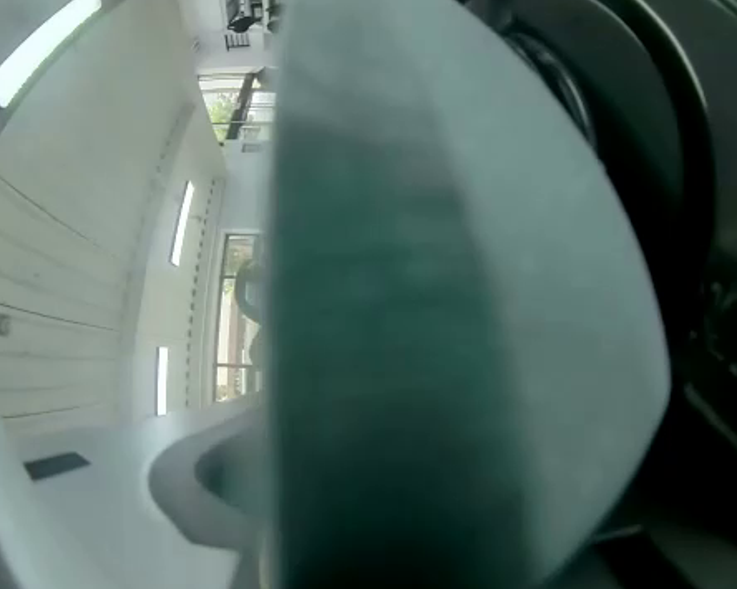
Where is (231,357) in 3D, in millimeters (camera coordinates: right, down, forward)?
(-2385, 1173, 4012)

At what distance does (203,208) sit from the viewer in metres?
3.846

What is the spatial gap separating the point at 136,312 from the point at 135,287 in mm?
279

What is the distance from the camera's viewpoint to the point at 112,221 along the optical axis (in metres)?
1.616

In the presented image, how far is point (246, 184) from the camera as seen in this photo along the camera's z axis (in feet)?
14.659

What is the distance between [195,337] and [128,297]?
187.0 cm

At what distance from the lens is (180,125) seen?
8.041ft

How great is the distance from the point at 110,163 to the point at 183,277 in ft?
7.089

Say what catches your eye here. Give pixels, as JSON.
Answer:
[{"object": "pan wall", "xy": [432, 306]}, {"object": "dark burner ring", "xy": [664, 121]}]

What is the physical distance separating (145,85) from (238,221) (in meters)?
2.896

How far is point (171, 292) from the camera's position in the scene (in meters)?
2.945

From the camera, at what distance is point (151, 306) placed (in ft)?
8.005

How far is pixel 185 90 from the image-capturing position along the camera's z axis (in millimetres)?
2318

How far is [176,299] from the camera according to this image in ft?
10.182

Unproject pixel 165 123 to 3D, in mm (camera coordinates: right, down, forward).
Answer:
(-2619, -2197, 2158)
